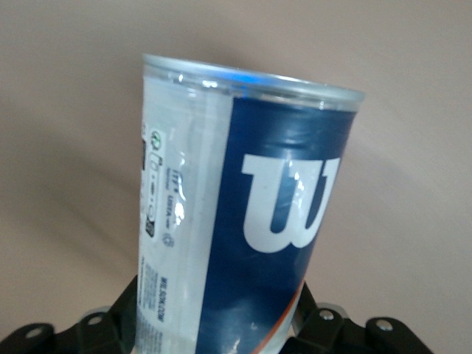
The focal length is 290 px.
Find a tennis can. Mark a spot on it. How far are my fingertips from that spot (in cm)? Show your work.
Where the fingertips would meet: pixel (218, 282), depth ≈ 16.4 cm
Tennis can: pixel (243, 214), depth ≈ 8.6 cm
Ahead = object depth − fingertip depth = 8.6 − 16.4 = -7.8 cm
Right of the fingertips ≈ 1.3 cm
Down from the fingertips ≈ -4.9 cm
Distance = √(ahead² + right² + down²) = √((-7.8)² + 1.3² + (-4.9)²) = 9.3 cm
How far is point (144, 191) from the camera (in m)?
0.095
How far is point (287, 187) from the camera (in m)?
0.086
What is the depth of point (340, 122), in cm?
15.1
